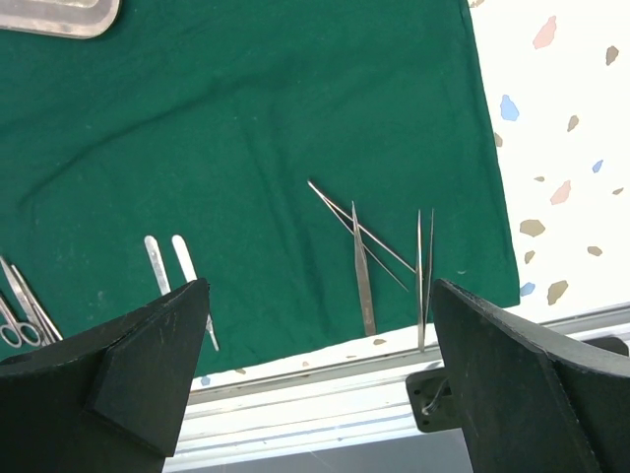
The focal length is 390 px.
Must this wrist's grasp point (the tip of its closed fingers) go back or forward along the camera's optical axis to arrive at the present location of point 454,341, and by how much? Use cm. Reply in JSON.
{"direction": "back", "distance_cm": 2.5}

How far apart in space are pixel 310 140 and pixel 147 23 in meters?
0.148

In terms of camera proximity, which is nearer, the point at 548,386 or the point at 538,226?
the point at 548,386

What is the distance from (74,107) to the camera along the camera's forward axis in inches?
12.26

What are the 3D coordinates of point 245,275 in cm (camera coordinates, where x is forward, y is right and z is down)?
(35.4, -7.1, 3.0)

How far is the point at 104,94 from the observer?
305 millimetres

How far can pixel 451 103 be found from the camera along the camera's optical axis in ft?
0.941

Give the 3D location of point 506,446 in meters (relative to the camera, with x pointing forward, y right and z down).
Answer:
(0.089, 0.043, 0.048)

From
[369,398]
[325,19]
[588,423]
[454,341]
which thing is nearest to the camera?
[588,423]

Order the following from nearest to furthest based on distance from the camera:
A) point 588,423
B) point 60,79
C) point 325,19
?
point 588,423
point 325,19
point 60,79

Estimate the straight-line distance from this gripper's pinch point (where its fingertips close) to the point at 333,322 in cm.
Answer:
22.1

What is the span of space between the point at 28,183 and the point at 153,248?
122mm

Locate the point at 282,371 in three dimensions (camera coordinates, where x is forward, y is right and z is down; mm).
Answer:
(394, -42, 131)

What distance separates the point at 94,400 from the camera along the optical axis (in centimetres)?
7.6

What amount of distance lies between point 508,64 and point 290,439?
1.350ft

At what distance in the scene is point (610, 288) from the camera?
33.0 cm

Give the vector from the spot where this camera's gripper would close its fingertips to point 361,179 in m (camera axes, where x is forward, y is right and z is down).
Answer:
(0.164, 0.033, -0.068)

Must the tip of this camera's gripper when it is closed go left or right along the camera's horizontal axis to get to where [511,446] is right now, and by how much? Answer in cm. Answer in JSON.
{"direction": "right", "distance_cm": 4.4}

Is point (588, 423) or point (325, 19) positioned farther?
point (325, 19)

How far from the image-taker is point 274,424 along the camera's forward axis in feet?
1.378

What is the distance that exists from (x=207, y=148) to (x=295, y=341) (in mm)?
194

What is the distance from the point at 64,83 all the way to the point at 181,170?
0.112 meters

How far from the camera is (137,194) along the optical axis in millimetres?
336

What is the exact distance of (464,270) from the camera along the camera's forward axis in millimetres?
332

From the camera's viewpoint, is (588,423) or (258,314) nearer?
(588,423)

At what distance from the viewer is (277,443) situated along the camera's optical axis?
0.429m
